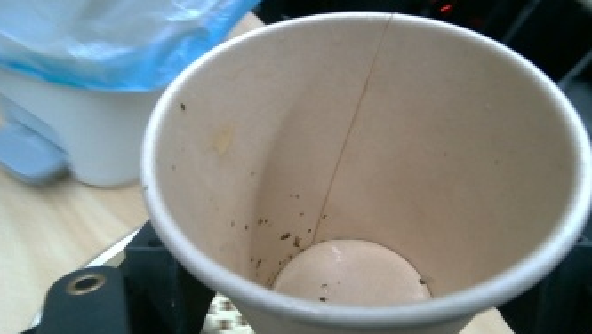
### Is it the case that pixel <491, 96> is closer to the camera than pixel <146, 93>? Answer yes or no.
yes

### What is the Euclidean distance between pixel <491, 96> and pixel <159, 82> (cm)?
22.7

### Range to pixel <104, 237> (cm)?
33.6

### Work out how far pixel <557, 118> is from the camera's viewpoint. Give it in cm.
6.3

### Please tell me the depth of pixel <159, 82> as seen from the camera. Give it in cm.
25.9

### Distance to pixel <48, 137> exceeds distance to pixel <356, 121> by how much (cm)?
23.4

